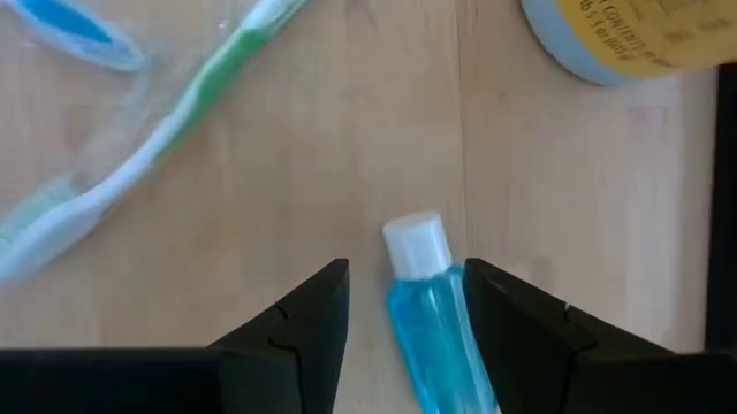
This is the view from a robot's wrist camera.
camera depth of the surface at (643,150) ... 191 mm.
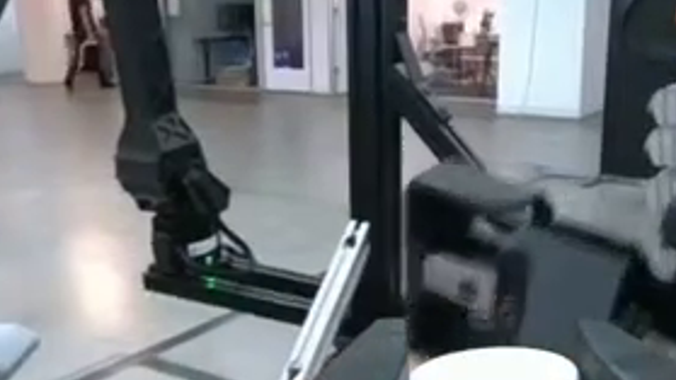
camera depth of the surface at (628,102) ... 4153 mm.
